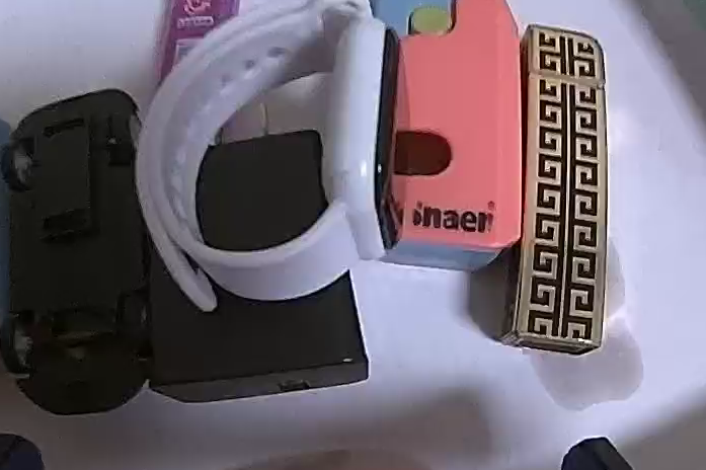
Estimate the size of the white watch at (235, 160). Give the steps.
Real span ≈ 4.5 cm
Endpoints: (136, 180), (394, 129)
Span in pixels = √((394 − 136)² + (180 − 129)²) = 263 px
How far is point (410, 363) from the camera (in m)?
0.138
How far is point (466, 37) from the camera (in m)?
0.137
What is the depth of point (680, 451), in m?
0.125
